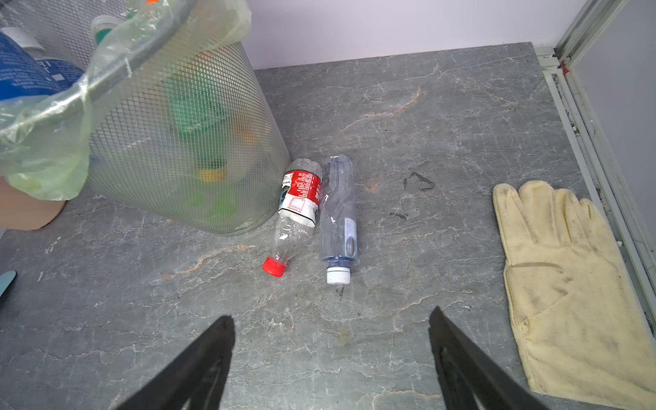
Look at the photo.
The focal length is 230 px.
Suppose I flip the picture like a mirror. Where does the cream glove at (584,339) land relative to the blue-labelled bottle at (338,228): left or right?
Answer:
Left.
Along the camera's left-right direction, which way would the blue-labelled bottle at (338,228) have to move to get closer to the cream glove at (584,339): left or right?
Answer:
Right.
